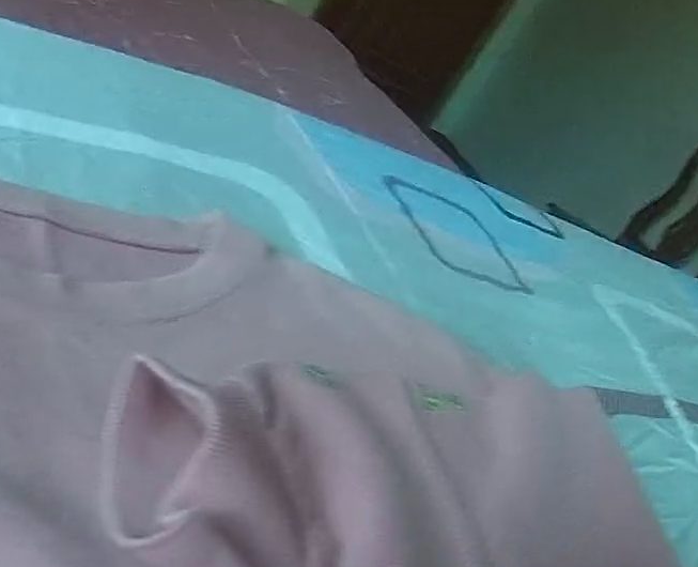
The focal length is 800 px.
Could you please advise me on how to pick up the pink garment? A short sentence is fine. Grasp the fabric gently and lift it slowly so the knit doesn't stretch or snag.
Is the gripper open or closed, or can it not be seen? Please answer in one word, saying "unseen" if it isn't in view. Unseen
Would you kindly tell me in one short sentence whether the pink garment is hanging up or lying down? The pink garment is lying down on the bed.
How far is the cuff @ [148, 460] away from the spot at [401, 417]? No need to be exact. Looks like 135mm.
